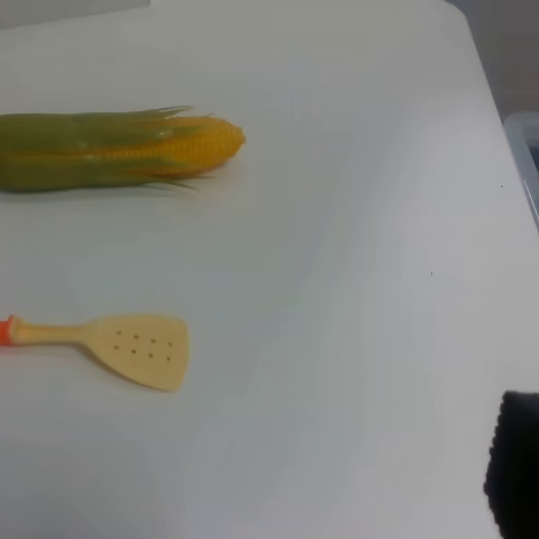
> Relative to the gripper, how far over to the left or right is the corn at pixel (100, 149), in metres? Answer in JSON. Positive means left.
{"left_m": 0.069}
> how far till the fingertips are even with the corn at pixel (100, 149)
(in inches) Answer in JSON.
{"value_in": 14.5}
